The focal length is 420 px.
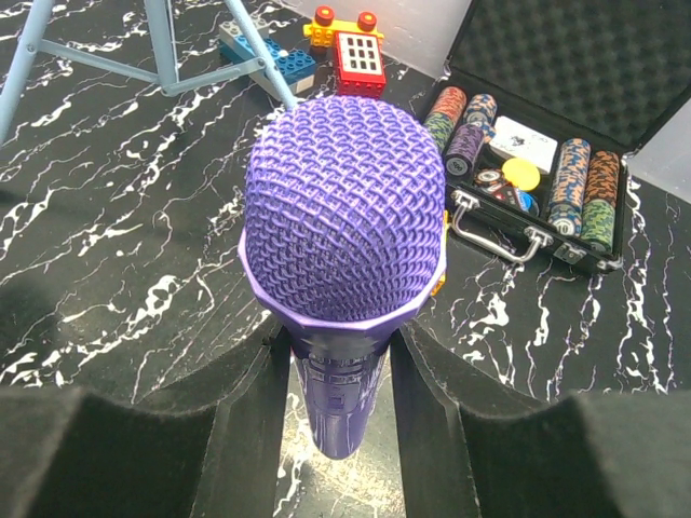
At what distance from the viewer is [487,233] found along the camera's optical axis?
52.0 centimetres

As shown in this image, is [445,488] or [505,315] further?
[505,315]

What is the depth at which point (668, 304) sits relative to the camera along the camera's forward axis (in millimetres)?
520

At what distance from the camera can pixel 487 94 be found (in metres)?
0.598

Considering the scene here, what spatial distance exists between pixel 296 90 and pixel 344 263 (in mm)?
561

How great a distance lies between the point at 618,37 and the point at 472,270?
13.75 inches

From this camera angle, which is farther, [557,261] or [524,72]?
[524,72]

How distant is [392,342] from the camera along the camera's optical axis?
128 millimetres

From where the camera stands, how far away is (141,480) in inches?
1.77

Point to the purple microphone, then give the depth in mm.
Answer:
[343,204], 74 mm

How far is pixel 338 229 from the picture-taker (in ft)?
0.247

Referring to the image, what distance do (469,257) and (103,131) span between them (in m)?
0.451

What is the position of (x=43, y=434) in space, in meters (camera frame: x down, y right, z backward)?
(0.013, -0.023, -0.032)

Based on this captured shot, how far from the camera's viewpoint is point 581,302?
19.45 inches

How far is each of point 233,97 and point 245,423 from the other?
1.836 ft

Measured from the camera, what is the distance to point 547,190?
547 millimetres

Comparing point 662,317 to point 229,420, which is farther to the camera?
point 662,317

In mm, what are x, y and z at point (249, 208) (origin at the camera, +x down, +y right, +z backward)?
(-11, -19, -84)
